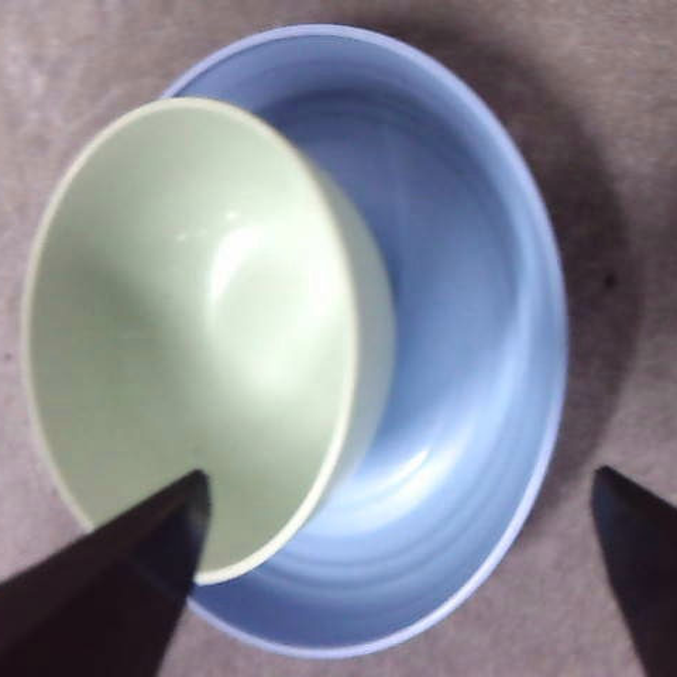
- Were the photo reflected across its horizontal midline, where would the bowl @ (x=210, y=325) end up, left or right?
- Left
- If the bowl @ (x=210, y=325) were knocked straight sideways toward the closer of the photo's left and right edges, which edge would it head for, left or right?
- Left
